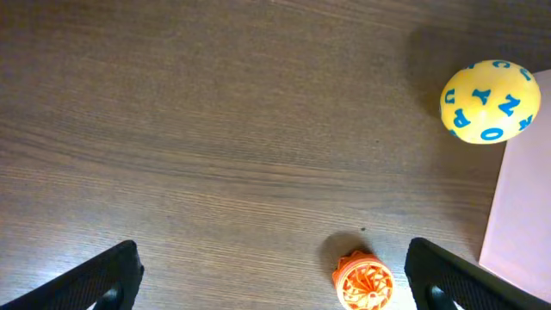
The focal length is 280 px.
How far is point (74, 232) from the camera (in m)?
0.26
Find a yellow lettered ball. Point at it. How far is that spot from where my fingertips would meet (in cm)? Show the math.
Where the fingertips would meet: pixel (273, 254), depth ≈ 9.5 cm
Yellow lettered ball: pixel (491, 99), depth ≈ 20.0 cm
Ahead = object depth - fingertip depth = 20.0 - 9.5 = 10.5 cm
Right of the fingertips ≈ 15.6 cm
Down from the fingertips ≈ -7.4 cm
Total distance = √(ahead² + right² + down²) = √(10.5² + 15.6² + (-7.4)²) = 20.2 cm
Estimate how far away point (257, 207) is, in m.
0.26
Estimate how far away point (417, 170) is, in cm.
26.4
